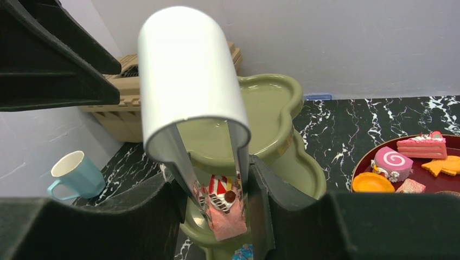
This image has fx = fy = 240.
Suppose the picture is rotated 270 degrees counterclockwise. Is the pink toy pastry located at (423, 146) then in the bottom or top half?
bottom
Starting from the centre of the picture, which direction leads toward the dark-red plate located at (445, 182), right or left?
right
